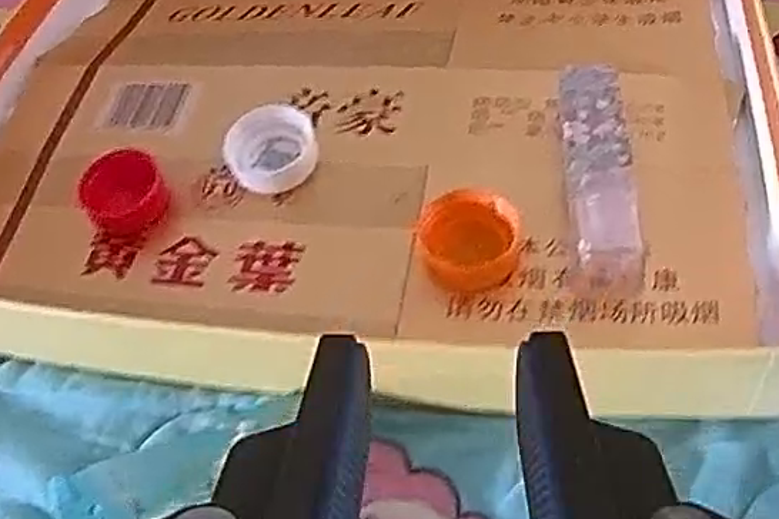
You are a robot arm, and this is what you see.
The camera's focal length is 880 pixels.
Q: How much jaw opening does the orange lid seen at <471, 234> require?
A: approx. 3.1 cm
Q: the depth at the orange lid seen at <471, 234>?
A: approx. 26.7 cm
